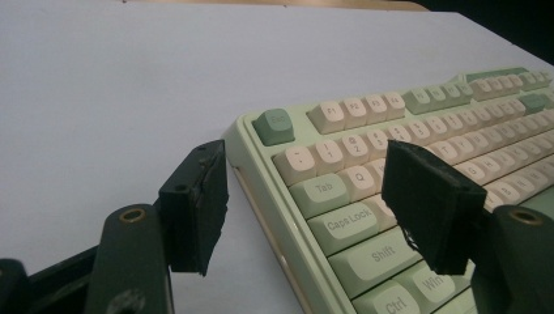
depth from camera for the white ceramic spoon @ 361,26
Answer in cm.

I don't see any white ceramic spoon in this image.

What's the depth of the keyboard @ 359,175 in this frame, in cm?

About 15.0 cm

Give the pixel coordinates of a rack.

There isn't a rack in this view.

